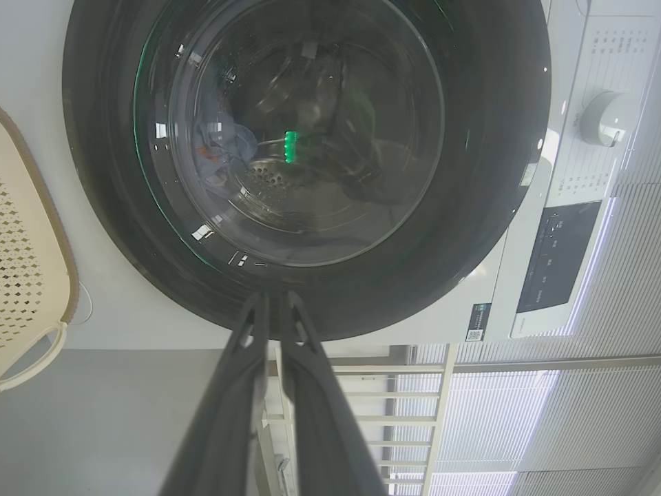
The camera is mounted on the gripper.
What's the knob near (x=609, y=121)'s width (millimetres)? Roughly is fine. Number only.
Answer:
60
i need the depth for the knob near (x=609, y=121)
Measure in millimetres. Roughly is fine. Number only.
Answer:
364
